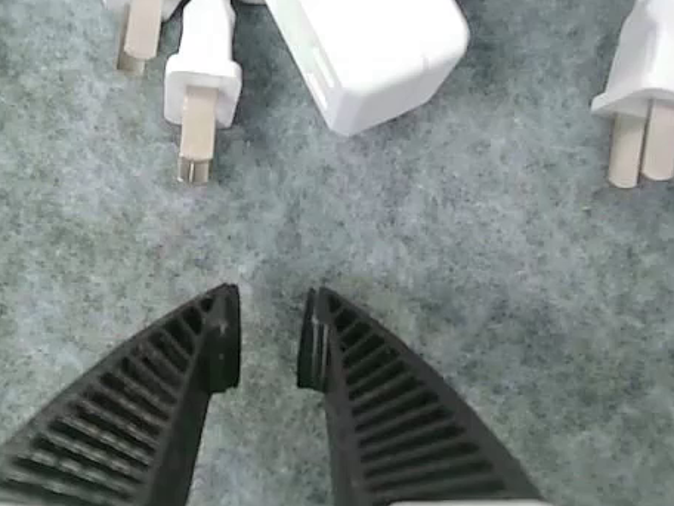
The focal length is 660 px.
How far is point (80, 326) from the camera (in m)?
0.136
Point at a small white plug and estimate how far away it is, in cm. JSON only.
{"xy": [204, 77], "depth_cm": 12.8}
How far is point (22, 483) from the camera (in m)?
0.082
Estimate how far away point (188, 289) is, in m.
0.138
